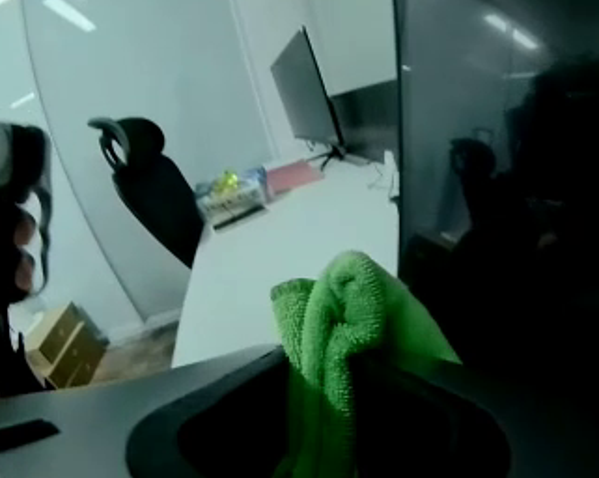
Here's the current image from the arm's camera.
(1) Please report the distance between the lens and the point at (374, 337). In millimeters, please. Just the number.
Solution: 90
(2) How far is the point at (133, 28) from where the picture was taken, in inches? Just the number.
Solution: 45.2
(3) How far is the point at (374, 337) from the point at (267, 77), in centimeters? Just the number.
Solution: 159.7
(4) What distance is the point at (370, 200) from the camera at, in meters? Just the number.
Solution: 0.659
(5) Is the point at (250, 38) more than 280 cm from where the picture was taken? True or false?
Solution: false
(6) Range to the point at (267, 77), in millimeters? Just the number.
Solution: 1390
